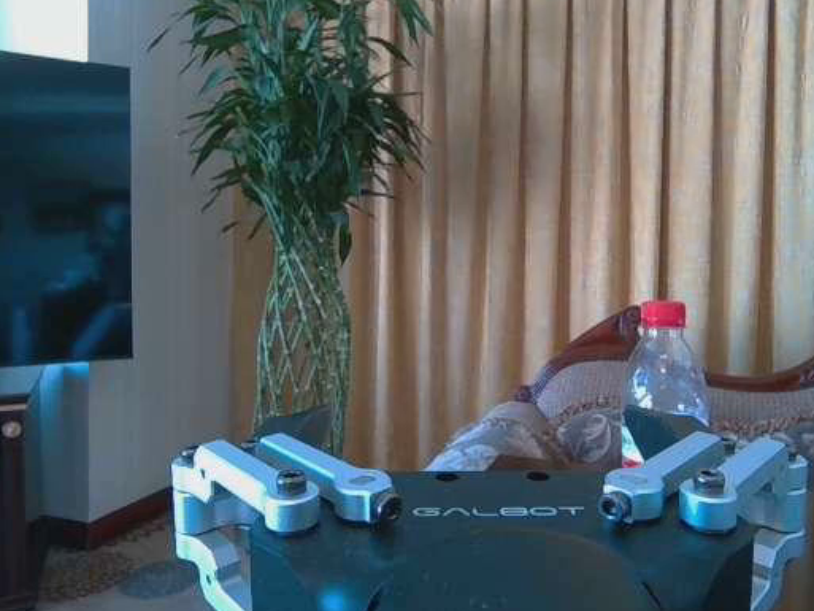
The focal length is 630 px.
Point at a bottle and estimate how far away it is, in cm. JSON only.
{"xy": [664, 376], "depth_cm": 44.7}
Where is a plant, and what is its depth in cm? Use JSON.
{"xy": [305, 121], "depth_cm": 187.6}
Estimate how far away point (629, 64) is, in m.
2.323
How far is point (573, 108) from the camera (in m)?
2.390
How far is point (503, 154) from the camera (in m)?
2.483
